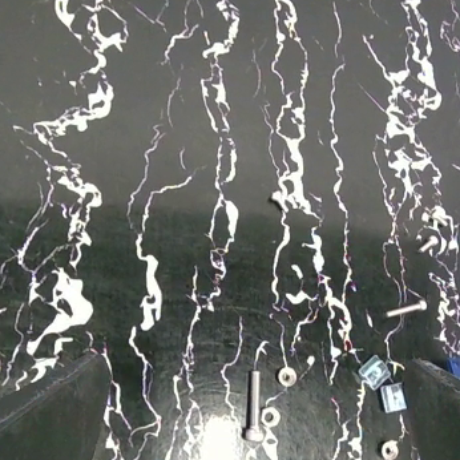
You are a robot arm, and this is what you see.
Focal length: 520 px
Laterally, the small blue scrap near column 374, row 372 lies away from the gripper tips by 0.09 meters right.
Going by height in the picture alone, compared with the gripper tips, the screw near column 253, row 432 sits lower.
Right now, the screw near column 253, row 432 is 0.22 meters from the gripper tips.
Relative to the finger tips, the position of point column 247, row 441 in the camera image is lower.
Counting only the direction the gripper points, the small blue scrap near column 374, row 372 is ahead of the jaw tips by 0.13 meters.
